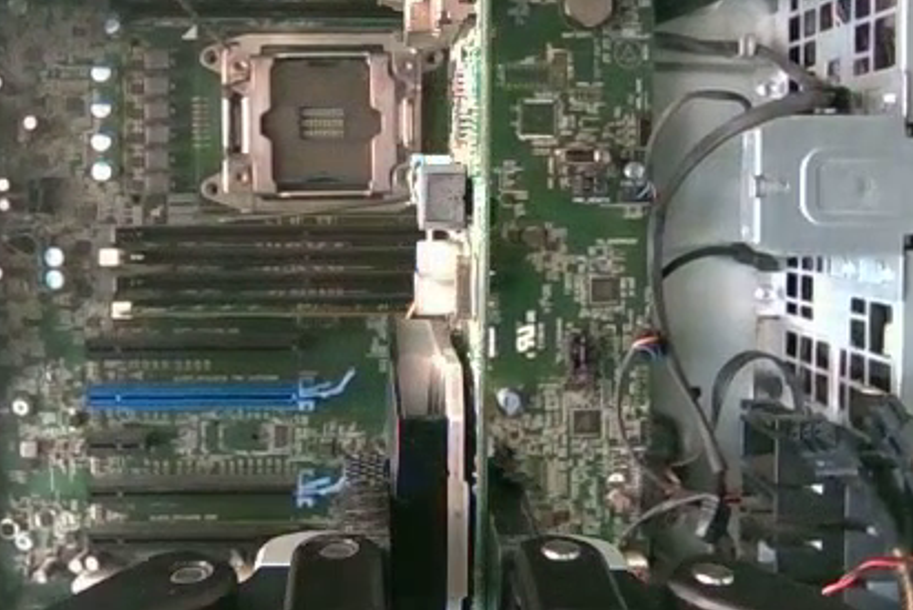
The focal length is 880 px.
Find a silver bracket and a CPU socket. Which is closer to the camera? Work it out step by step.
Silver bracket: pixel (836, 183), depth ≈ 30.0 cm
CPU socket: pixel (324, 105), depth ≈ 37.2 cm
Depths: 30.0 < 37.2
Closer to the camera: silver bracket
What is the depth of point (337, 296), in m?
0.37
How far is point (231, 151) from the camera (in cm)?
36.9
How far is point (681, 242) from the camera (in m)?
0.39
